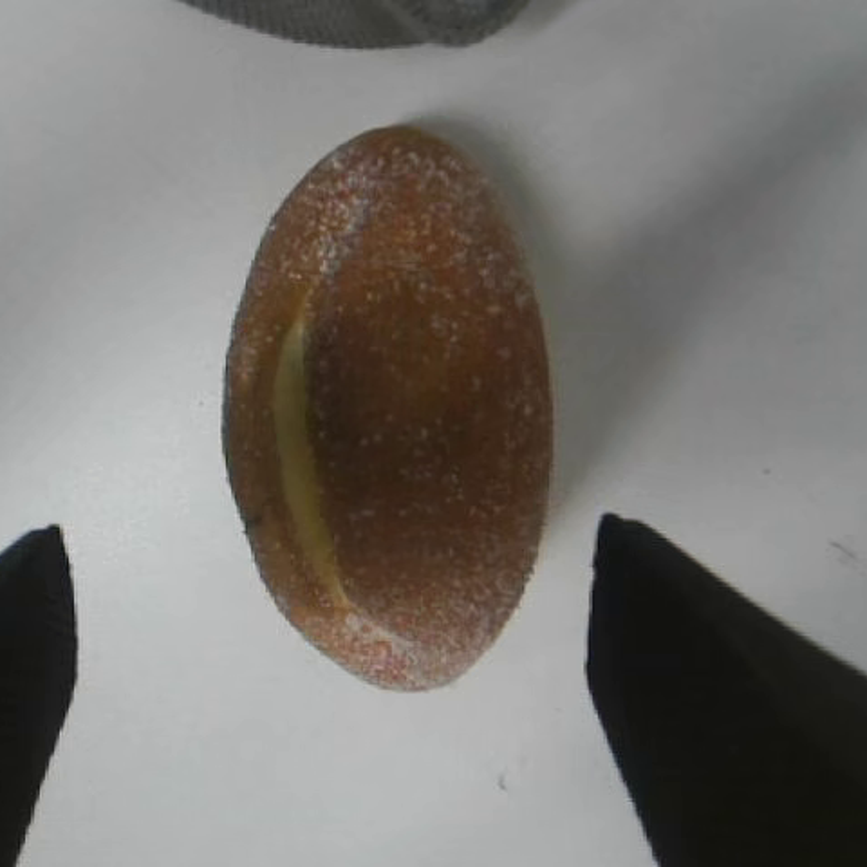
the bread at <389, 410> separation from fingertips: 41 millimetres
